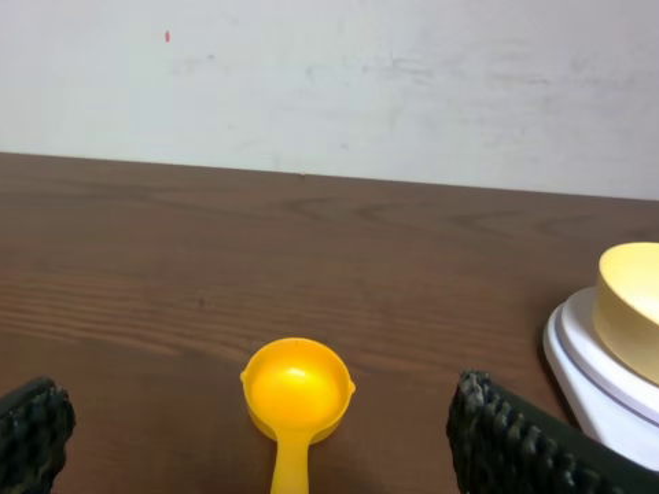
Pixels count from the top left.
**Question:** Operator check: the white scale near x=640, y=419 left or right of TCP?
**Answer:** Pretty sure it's right.

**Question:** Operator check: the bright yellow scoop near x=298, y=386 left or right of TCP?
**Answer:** Pretty sure it's right.

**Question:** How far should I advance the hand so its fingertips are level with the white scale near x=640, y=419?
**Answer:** Still 11.9cm.

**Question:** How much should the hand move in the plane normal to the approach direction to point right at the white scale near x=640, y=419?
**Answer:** Shift 22.2cm to the right and 13.3cm down.

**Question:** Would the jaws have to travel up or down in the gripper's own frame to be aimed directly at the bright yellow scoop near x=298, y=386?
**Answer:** It's down.

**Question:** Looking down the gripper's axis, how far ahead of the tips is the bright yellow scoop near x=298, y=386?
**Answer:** Close to 14.1cm.

